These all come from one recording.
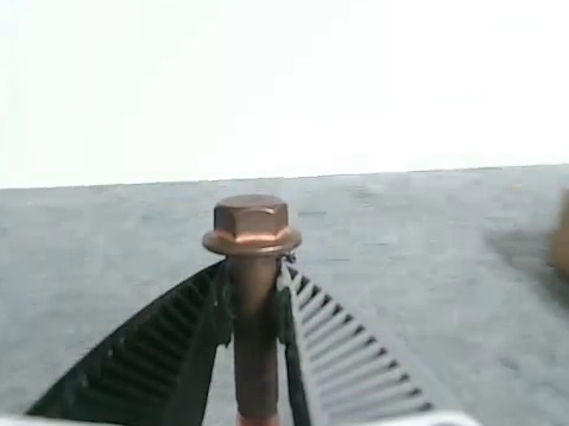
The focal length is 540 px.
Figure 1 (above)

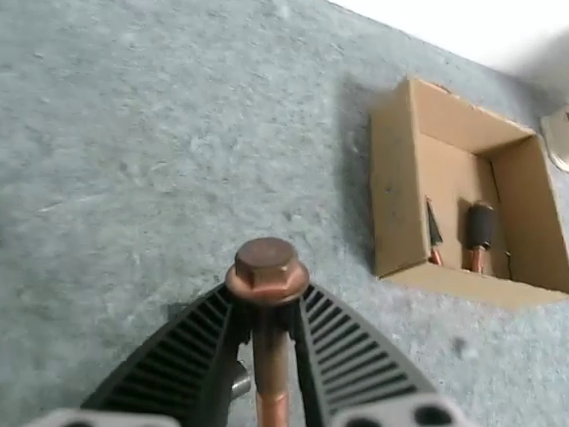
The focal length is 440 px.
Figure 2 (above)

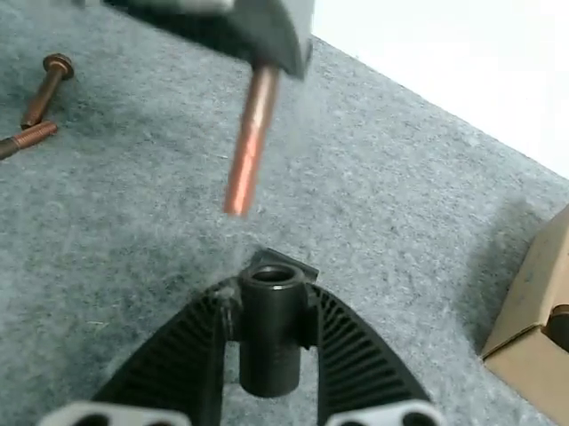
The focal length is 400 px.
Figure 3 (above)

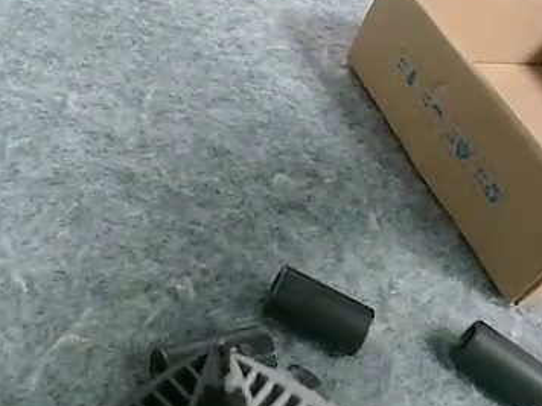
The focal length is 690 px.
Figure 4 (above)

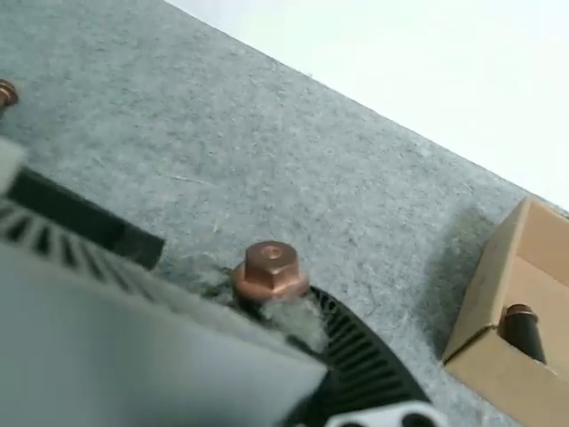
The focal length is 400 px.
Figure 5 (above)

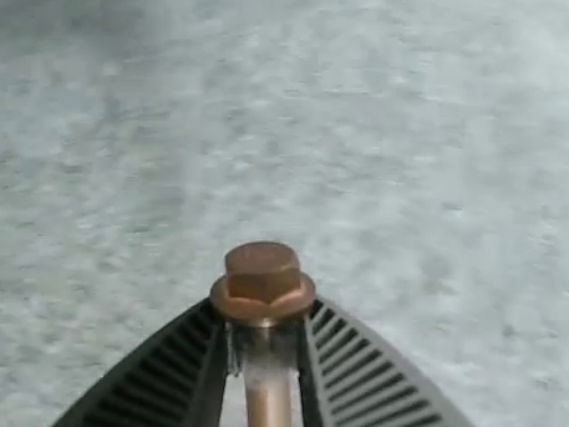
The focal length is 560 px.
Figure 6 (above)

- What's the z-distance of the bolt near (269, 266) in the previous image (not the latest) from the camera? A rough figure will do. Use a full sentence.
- The bolt near (269, 266) in the previous image (not the latest) has a depth from the camera of 98 millimetres.
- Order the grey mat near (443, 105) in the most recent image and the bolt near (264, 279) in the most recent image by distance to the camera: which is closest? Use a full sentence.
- Between the bolt near (264, 279) in the most recent image and the grey mat near (443, 105) in the most recent image, the nearer to the camera turns out to be the bolt.
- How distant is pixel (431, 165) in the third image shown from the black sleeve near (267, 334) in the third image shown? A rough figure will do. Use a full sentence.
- The direct distance between the black sleeve near (267, 334) in the third image shown and pixel (431, 165) in the third image shown works out to 294 millimetres.
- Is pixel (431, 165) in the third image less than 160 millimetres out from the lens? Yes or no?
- No.
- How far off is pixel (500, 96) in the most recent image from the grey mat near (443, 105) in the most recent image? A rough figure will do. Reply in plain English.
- Straight-line distance, the grey mat near (443, 105) in the most recent image to pixel (500, 96) in the most recent image: 23 millimetres.
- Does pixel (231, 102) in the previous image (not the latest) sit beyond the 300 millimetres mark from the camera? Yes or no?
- Yes.
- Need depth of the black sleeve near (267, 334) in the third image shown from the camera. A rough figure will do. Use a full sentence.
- From the lens, the black sleeve near (267, 334) in the third image shown is about 111 millimetres away.
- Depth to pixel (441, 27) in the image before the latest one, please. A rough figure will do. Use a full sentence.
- From the lens, pixel (441, 27) in the image before the latest one is about 391 millimetres away.
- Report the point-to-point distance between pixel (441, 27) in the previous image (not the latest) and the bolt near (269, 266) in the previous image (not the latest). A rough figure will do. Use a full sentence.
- A straight line from pixel (441, 27) in the previous image (not the latest) to the bolt near (269, 266) in the previous image (not the latest) would be 381 millimetres long.
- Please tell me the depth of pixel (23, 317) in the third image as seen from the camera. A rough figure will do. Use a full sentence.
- Pixel (23, 317) in the third image lies at roughly 189 millimetres from the camera.
